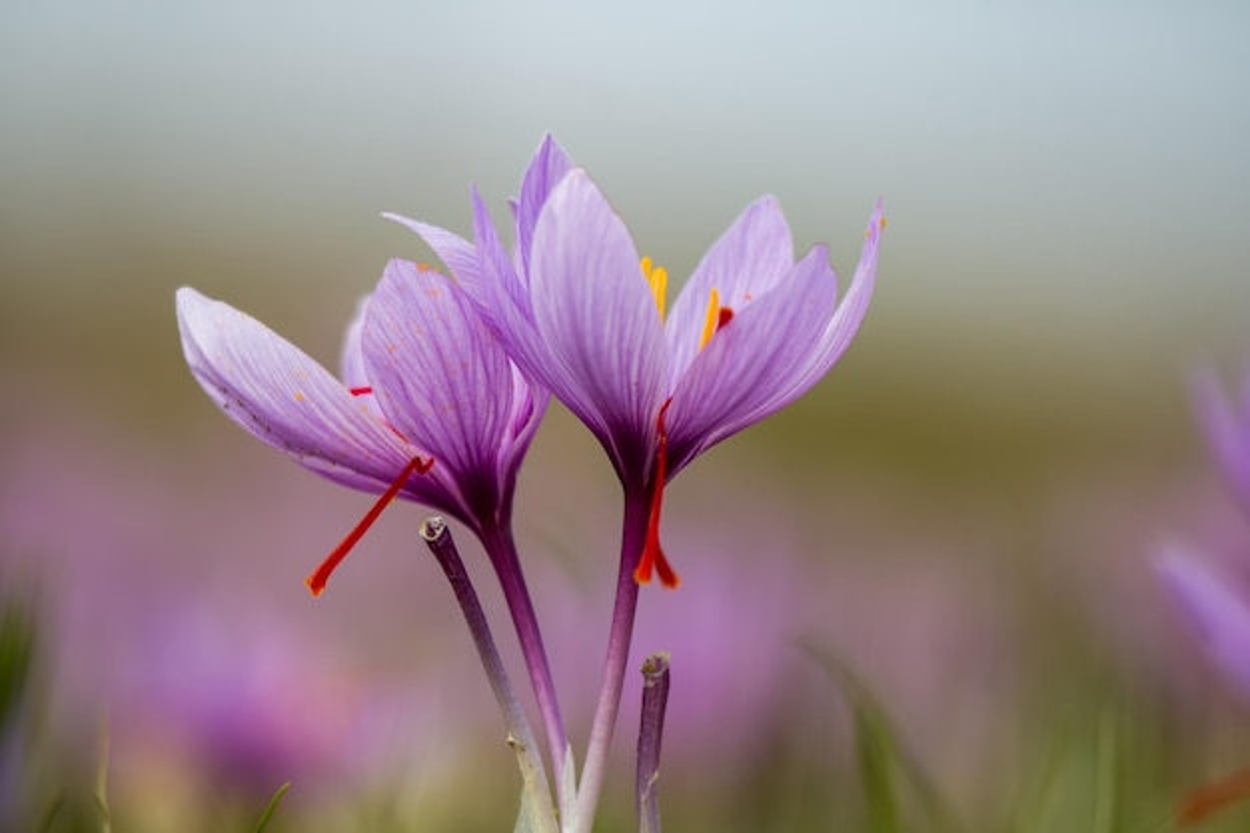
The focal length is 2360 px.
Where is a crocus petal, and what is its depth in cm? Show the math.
Position in the image: (598, 318)
Edge pixels: (564, 178), (633, 464)
Size in the image = √((633 − 564)² + (464 − 178)²) = 294 px
True size ≈ 3.9 cm
Depth = focal length × true size ÷ size in the image = 2360 × 3.9 ÷ 294 = 31.3 cm
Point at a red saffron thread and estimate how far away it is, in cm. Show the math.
Position in the image: (657, 500)
Edge pixels: (649, 582), (667, 400)
Size in the image = √((667 − 649)² + (582 − 400)²) = 183 px
True size ≈ 2.4 cm
Depth = focal length × true size ÷ size in the image = 2360 × 2.4 ÷ 183 = 31.0 cm
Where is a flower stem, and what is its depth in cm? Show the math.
Position in the image: (532, 654)
Edge pixels: (498, 528), (570, 808)
Size in the image = √((570 − 498)² + (808 − 528)²) = 289 px
True size ≈ 4.1 cm
Depth = focal length × true size ÷ size in the image = 2360 × 4.1 ÷ 289 = 33.5 cm
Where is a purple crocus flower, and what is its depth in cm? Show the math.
Position in the image: (394, 420)
Edge pixels: (186, 288), (566, 740)
Size in the image = √((566 − 186)² + (740 − 288)²) = 591 px
True size ≈ 8.2 cm
Depth = focal length × true size ÷ size in the image = 2360 × 8.2 ÷ 591 = 32.7 cm
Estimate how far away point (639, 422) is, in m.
0.330
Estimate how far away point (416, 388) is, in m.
0.328
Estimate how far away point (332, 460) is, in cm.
33.2
